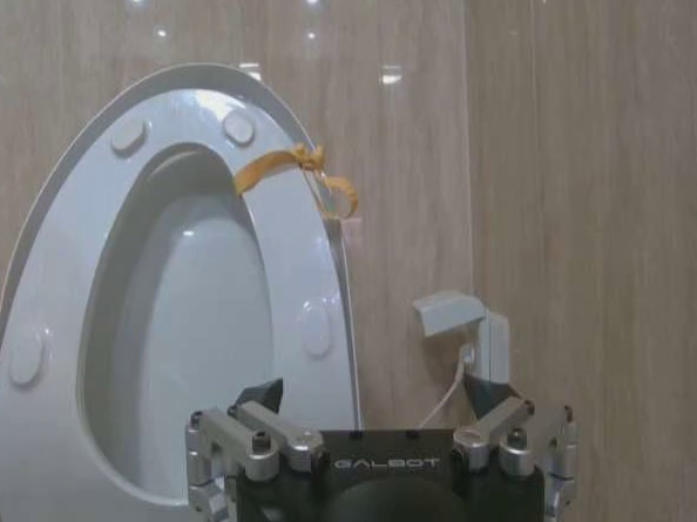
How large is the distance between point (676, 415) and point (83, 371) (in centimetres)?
62.0

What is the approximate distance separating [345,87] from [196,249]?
0.426 m

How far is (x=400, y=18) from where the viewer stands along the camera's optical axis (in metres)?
0.796

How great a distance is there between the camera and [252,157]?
44.8cm

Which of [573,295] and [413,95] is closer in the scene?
[573,295]

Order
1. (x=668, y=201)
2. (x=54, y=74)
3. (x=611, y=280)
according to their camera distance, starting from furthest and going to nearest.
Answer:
(x=54, y=74) > (x=611, y=280) > (x=668, y=201)

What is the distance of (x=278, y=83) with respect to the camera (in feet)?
2.522

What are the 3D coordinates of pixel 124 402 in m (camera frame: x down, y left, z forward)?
(0.123, 0.259, 0.440)

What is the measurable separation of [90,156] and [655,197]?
2.094 feet

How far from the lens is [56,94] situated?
2.468 ft

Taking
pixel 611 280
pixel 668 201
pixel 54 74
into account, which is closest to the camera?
pixel 668 201

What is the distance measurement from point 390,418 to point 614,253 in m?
0.441

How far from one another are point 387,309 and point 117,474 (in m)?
0.479

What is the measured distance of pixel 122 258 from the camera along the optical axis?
1.447 feet

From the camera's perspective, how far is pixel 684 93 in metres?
0.366

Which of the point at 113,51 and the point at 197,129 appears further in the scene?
the point at 113,51

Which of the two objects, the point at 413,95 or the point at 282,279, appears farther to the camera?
the point at 413,95

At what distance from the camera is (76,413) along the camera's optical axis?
0.384m

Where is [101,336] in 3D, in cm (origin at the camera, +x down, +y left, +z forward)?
(6.2, 27.3, 42.3)

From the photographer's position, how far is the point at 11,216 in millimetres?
732

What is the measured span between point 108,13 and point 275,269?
0.644 m

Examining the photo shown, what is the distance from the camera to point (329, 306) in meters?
0.407

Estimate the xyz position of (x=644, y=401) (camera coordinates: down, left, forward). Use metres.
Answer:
(0.120, -0.336, 0.410)
